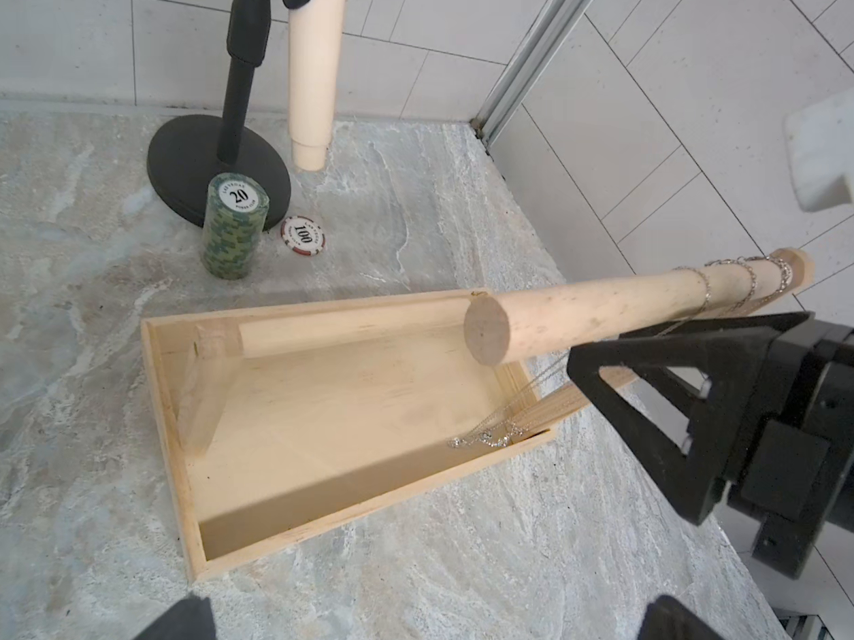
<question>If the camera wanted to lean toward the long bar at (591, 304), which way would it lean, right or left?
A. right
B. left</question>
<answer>A</answer>
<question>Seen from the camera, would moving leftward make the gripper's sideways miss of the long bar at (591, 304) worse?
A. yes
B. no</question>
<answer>A</answer>
